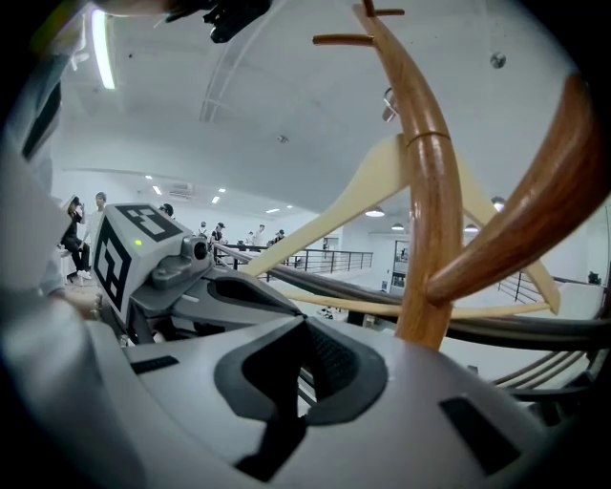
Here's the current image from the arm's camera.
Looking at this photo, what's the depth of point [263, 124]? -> 2.37 meters
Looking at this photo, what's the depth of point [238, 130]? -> 2.31 meters
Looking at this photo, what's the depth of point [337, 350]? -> 0.07 meters
